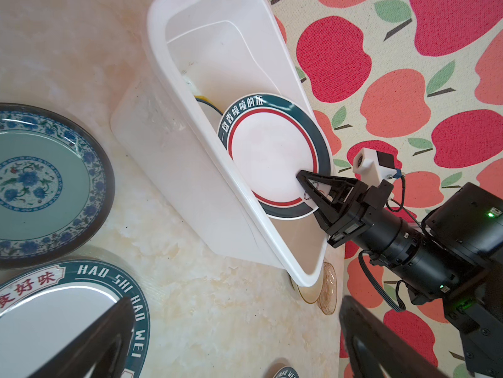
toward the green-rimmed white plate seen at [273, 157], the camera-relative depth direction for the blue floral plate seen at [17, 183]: farther
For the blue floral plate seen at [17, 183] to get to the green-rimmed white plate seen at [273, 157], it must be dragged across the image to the right.
